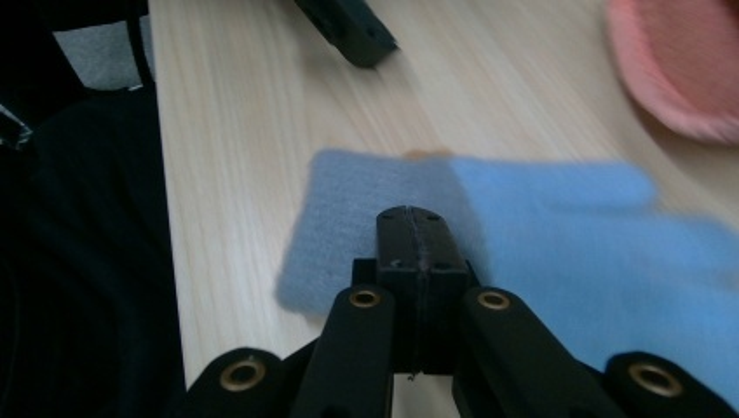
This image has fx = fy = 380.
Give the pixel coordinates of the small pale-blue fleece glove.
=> 523,253
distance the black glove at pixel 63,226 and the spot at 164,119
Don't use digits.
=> Black glove not visible.
